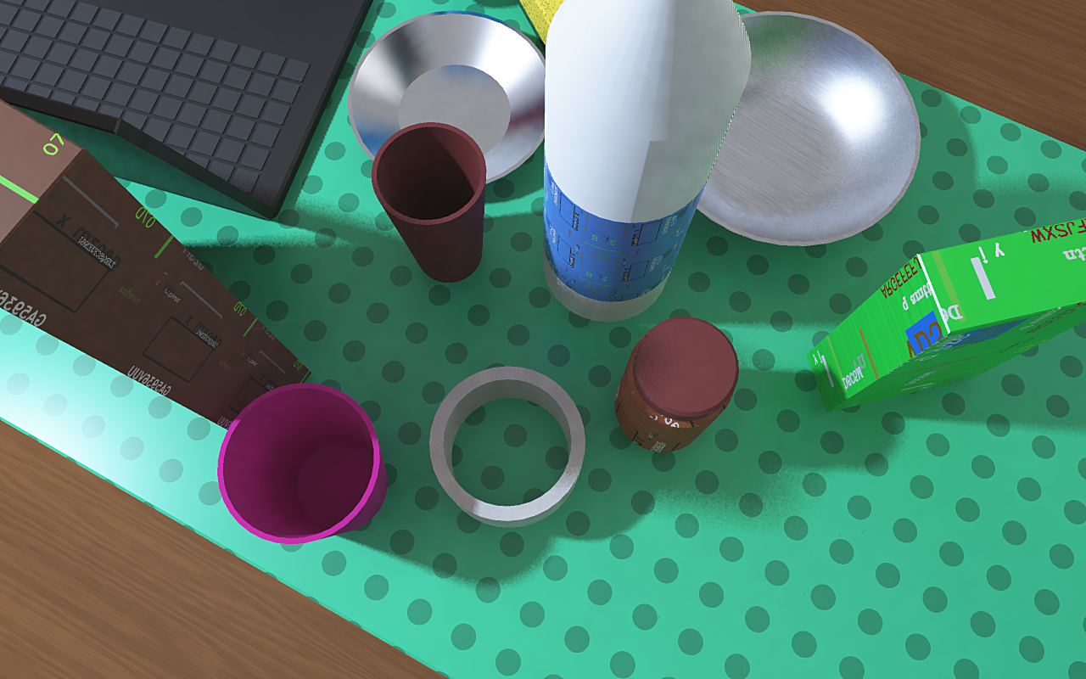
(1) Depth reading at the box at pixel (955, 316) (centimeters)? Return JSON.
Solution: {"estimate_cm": 38.1}
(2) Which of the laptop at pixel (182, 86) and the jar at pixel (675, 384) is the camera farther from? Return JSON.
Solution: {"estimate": "laptop"}
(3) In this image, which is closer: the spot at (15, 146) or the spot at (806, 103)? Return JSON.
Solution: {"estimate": "spot at (15, 146)"}
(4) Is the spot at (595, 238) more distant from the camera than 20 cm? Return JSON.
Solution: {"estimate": true}
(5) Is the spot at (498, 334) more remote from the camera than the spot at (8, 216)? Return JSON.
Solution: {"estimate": true}
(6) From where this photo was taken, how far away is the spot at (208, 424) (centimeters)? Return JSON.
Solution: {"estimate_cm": 53.6}
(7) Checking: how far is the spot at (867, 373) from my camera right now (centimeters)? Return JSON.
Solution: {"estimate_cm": 46.9}
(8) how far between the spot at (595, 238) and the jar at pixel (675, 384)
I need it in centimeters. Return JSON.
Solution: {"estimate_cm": 8.9}
